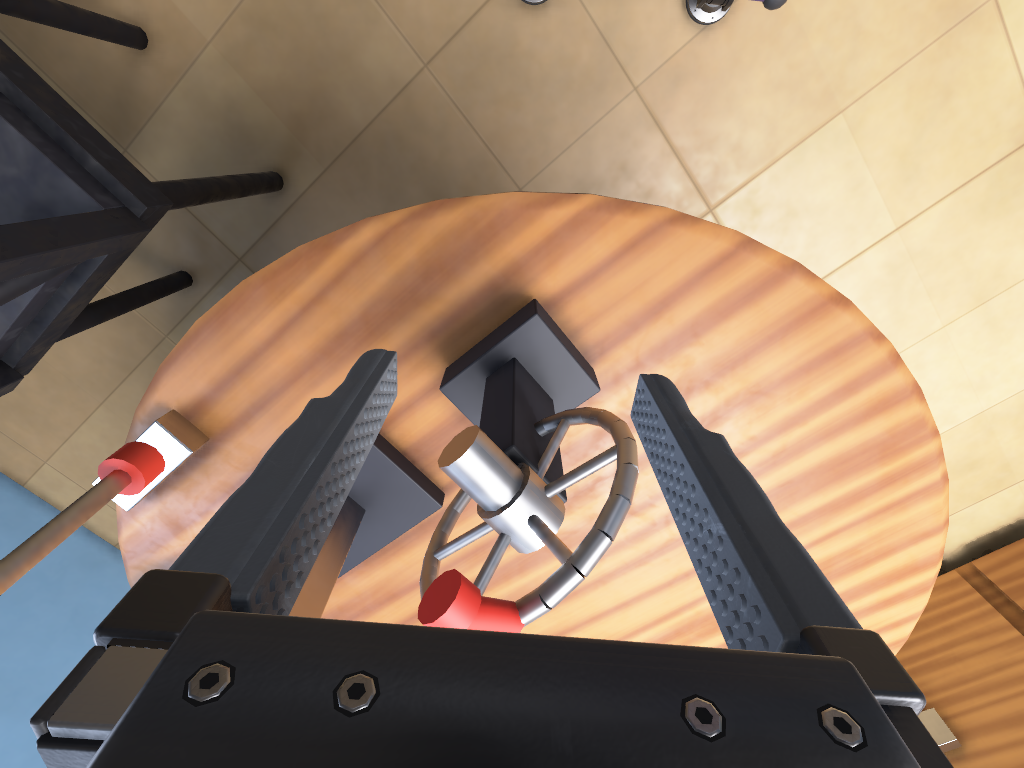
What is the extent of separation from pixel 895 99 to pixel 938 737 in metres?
1.571

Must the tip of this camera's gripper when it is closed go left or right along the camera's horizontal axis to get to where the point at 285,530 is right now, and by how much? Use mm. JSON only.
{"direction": "left", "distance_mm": 41}

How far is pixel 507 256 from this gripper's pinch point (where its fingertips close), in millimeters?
325

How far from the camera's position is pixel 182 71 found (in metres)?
1.052

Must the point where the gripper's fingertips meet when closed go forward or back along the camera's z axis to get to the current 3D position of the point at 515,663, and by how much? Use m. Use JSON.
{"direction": "back", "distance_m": 0.112}

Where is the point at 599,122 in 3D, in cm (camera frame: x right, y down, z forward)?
(19.3, -57.8, 108.6)

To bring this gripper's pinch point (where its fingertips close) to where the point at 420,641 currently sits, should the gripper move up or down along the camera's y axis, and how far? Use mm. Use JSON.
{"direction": "down", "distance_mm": 30}

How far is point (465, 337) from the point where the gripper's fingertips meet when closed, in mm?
343

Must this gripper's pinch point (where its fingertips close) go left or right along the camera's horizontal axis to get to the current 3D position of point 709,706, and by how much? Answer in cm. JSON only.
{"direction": "right", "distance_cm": 2.0}

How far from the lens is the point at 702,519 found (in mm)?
106

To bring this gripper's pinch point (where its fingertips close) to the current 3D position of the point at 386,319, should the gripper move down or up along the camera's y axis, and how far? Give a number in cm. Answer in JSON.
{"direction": "up", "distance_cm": 6.5}

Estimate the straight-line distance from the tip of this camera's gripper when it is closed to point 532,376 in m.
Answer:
0.295

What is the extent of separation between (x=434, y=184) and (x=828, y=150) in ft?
2.936

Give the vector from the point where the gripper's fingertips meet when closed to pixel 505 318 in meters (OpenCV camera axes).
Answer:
(-0.008, -0.066, 0.327)

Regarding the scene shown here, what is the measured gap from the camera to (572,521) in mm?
607

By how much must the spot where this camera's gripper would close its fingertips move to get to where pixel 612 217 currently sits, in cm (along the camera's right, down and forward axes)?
(9.1, -15.3, 28.5)

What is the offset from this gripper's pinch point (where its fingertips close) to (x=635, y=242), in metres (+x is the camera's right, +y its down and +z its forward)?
(0.114, -0.133, 0.294)

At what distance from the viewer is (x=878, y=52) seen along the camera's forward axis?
3.363ft

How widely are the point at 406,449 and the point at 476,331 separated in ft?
0.546

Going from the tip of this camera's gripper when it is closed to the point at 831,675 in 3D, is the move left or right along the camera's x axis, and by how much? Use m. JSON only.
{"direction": "right", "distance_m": 0.036}
